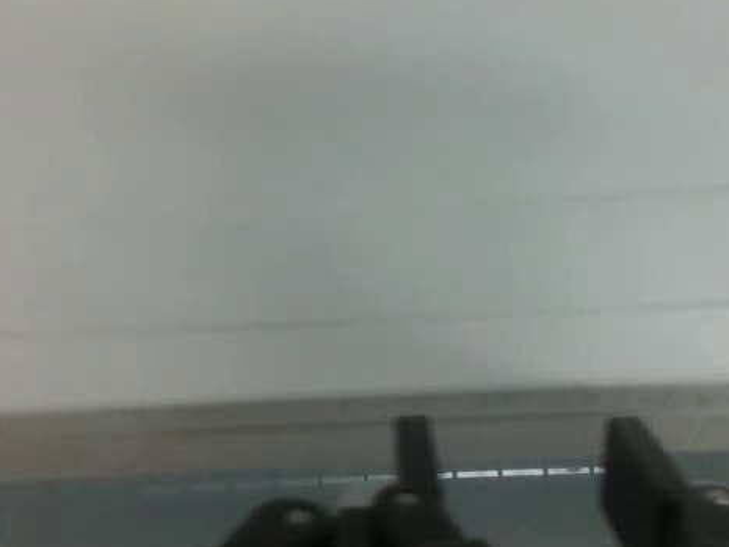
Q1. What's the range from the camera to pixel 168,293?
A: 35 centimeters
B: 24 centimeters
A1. B

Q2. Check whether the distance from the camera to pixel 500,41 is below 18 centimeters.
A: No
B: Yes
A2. A

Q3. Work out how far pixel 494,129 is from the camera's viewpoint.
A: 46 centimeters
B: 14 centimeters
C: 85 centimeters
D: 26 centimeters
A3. D

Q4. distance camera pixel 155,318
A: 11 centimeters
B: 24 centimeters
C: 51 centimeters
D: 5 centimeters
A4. B

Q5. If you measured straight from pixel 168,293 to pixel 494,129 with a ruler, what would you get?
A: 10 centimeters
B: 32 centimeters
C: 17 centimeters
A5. A

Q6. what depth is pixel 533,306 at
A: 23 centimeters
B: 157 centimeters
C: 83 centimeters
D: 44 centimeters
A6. A

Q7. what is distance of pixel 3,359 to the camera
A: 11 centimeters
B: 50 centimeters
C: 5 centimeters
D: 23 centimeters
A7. D

